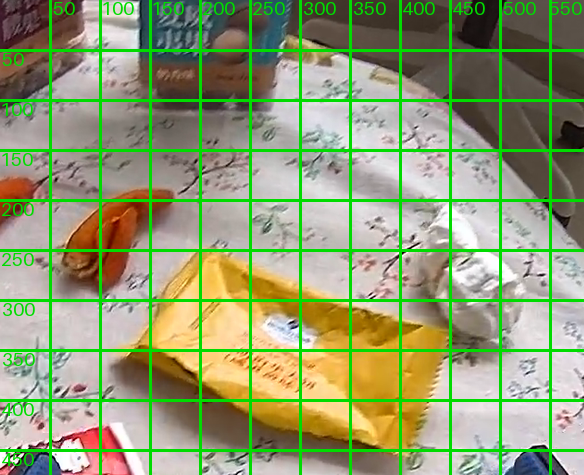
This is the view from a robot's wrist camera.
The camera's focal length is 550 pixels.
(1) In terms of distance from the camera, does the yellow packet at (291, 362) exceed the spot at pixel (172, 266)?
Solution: No
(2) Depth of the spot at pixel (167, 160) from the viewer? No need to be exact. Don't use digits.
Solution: Thirty-two centimetres
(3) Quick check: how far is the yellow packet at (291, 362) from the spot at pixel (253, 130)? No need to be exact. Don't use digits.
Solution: Seventeen centimetres
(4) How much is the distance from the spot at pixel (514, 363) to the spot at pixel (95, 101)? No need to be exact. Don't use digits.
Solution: Thirty-one centimetres
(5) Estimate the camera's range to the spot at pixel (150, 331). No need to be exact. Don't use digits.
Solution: Twenty-two centimetres
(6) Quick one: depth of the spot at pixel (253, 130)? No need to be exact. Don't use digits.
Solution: Thirty-five centimetres
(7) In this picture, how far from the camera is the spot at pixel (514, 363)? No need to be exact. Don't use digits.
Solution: Twenty-six centimetres
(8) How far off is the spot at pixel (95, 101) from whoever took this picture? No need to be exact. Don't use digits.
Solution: Thirty-five centimetres
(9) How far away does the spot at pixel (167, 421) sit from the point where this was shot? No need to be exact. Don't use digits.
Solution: Twenty-one centimetres
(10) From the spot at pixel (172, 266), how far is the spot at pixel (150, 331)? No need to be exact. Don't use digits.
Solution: Five centimetres
